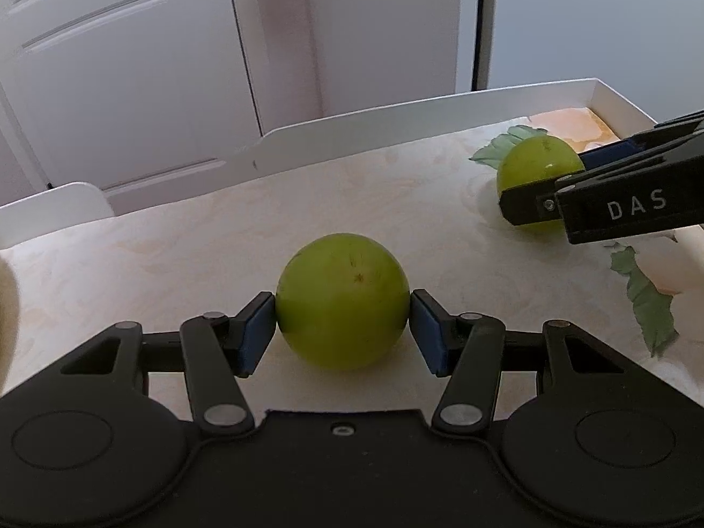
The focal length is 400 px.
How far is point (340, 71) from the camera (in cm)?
79.3
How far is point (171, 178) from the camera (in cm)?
121.7
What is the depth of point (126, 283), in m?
0.20
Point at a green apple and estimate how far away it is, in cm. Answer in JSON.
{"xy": [341, 296], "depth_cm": 12.6}
